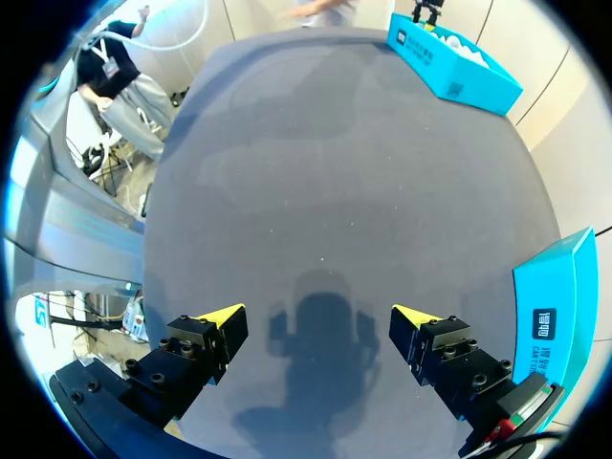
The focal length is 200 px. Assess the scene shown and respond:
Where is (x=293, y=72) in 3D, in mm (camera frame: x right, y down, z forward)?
(-63, -391, 363)

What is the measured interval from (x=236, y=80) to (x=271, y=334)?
555 mm

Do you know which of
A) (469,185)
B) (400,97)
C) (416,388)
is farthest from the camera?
(400,97)

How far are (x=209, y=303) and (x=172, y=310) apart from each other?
7.6cm

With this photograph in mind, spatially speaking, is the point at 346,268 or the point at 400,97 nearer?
the point at 346,268

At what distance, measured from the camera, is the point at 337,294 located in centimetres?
23.5

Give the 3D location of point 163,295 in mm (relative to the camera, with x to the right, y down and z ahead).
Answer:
(-243, 93, 235)

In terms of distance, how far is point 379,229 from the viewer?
255 mm

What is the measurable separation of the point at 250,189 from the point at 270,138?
0.10 metres

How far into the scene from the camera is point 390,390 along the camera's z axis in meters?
0.20

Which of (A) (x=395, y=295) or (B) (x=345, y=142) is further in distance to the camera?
(B) (x=345, y=142)

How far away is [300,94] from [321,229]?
291mm

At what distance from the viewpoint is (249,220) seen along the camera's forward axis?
0.26 m

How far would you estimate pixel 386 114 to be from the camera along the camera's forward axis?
0.31m

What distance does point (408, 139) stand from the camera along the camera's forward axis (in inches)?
11.64

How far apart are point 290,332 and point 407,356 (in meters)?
0.17

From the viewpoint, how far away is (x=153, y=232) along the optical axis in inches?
10.35

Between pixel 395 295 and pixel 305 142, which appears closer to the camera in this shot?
pixel 395 295

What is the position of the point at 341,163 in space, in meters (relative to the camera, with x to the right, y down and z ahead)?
(0.033, -0.107, 0.283)

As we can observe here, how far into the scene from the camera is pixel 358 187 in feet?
0.89

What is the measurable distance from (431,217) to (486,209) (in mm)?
130

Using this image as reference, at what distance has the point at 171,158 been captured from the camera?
0.30m

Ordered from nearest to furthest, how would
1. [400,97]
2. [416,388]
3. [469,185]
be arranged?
[416,388], [469,185], [400,97]
